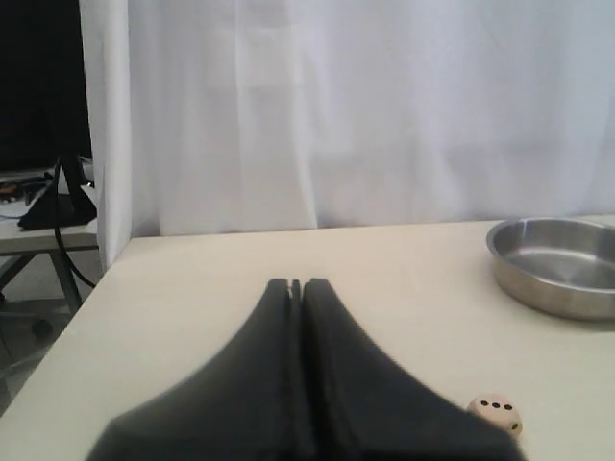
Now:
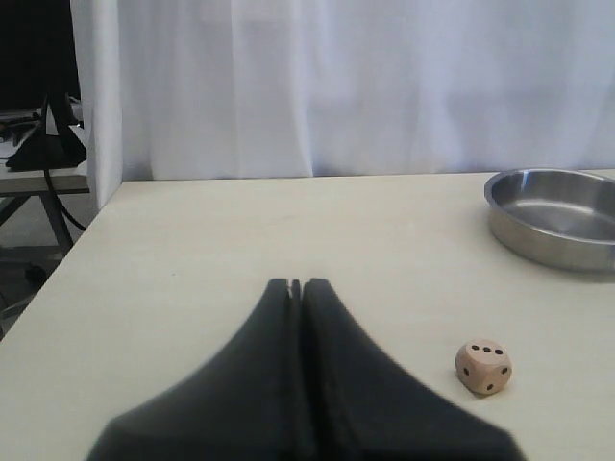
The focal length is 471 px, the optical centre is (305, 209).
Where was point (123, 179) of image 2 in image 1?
[132, 235]
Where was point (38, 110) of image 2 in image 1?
[51, 171]
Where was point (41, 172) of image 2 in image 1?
[52, 231]
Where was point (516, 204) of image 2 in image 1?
[519, 252]
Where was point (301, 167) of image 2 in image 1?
[305, 220]
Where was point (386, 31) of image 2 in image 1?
[383, 90]
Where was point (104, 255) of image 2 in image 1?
[112, 313]
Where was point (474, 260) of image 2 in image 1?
[480, 311]
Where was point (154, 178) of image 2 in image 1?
[161, 234]
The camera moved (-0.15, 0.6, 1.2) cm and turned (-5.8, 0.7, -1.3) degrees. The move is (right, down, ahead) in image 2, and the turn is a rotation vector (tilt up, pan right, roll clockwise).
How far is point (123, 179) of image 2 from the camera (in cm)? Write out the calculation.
Same point in image 1: (132, 235)
Lens distortion: small
Corrected for the turn = (132, 235) rotated by (5.8, -0.7, 1.3) degrees = (125, 183)
Parallax in y = 183 − 179 = 4 px, too small to triangulate
Estimated depth ≈ 71.8 cm
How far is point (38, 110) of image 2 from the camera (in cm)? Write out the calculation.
Same point in image 1: (51, 171)
Lens distortion: small
Corrected for the turn = (51, 171) rotated by (5.8, -0.7, 1.3) degrees = (41, 116)
Parallax in y = 116 − 110 = 6 px, too small to triangulate
Estimated depth ≈ 108.0 cm
